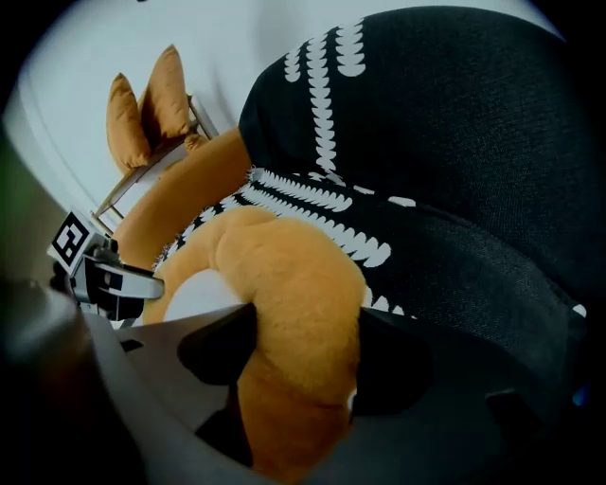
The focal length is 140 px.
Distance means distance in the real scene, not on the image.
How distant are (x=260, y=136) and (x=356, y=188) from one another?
0.945 ft

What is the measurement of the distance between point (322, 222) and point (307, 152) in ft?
0.512

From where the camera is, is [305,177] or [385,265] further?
[305,177]

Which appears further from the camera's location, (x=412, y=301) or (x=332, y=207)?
(x=332, y=207)

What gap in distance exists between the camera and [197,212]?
13.09 inches

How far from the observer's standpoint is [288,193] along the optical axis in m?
0.300

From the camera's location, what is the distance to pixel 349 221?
20.2 centimetres

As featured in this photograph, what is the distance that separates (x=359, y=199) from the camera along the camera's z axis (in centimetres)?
22.1

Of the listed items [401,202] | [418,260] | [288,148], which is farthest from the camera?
[288,148]

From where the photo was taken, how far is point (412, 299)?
0.370ft

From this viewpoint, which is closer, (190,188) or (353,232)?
(353,232)

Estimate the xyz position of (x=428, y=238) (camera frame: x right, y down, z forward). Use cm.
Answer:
(14.9, 0.0, 14.2)

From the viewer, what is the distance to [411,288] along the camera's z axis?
0.392ft

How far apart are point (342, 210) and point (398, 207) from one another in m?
0.084

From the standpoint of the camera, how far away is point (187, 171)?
0.277m

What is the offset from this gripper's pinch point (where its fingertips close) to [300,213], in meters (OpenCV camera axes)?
(0.000, -0.095, 0.139)

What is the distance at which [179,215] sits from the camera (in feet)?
0.991

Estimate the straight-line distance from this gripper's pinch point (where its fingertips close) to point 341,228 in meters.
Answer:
0.127

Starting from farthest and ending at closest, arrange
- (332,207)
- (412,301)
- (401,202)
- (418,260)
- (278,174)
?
(278,174), (332,207), (401,202), (418,260), (412,301)

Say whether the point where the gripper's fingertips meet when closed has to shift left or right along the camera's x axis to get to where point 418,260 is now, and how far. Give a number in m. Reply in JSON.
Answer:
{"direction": "right", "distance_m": 0.133}

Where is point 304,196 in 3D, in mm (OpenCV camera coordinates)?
(-1, -82, 275)

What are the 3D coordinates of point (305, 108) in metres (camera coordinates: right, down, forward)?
(0.001, -0.230, 0.203)

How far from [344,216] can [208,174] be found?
0.350 meters

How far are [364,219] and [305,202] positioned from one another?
11.4cm

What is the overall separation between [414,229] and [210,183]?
1.452 feet

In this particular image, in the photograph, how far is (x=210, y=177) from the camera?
319mm
